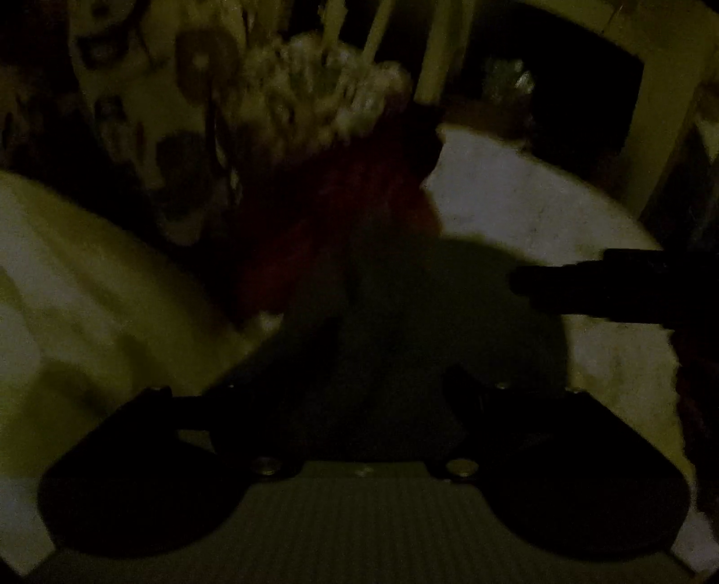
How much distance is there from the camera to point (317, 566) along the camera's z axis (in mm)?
38

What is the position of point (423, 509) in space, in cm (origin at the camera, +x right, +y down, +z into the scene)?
(1.0, 4.0, 5.0)

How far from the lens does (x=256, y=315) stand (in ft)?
1.018

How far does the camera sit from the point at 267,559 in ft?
0.126

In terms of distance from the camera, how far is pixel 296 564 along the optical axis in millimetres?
38

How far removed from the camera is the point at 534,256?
46.7 cm

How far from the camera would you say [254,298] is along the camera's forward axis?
31.0 centimetres

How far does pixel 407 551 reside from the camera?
0.042 meters

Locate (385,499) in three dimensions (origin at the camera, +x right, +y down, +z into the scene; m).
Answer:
(0.003, 0.039, 0.053)

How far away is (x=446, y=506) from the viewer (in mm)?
50

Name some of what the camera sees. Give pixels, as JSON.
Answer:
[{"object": "pale sheet", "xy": [517, 202]}, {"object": "dark red garment", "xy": [333, 225]}]

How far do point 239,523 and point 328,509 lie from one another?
0.65 inches

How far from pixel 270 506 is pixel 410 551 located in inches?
1.02
